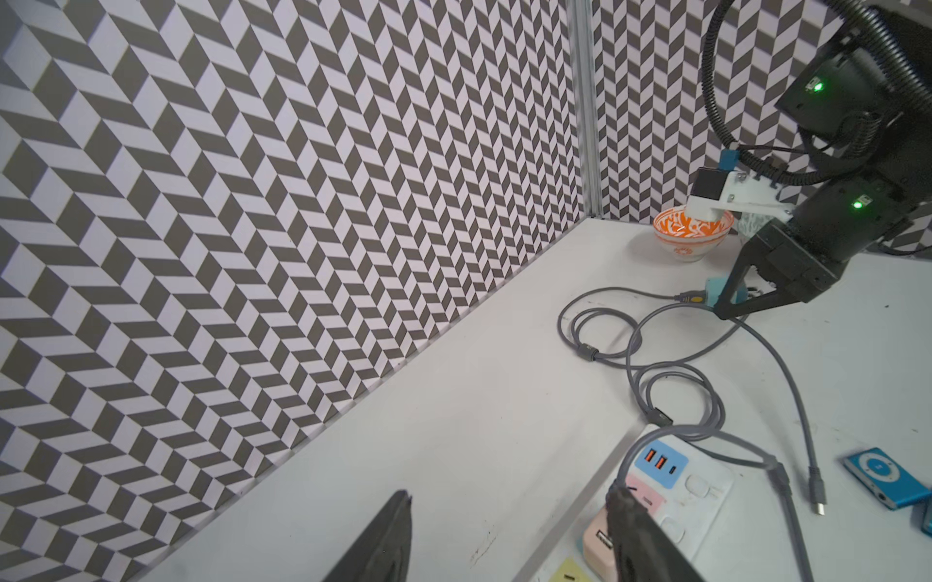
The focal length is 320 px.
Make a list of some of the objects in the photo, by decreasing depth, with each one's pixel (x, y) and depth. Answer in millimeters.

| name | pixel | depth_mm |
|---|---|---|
| gray cable | [576, 325] | 503 |
| orange patterned bowl | [689, 239] | 501 |

